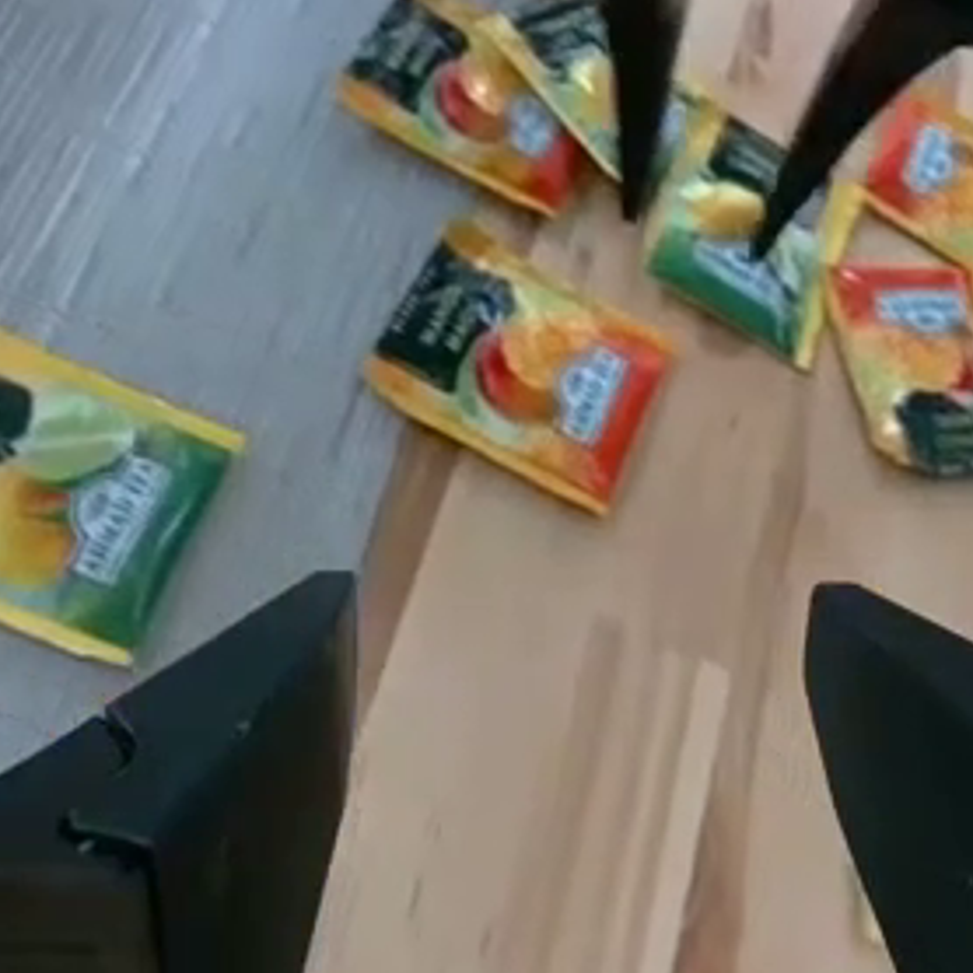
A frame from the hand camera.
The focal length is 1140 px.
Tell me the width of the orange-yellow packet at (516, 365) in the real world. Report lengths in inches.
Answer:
Around 2.9 in
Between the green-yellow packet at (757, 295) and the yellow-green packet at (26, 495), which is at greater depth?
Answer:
The green-yellow packet
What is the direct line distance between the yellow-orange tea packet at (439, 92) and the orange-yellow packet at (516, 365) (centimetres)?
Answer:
Around 9.5 cm
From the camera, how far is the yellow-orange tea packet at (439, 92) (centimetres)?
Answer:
Around 34.9 cm
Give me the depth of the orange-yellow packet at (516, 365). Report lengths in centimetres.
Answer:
Around 31.8 cm
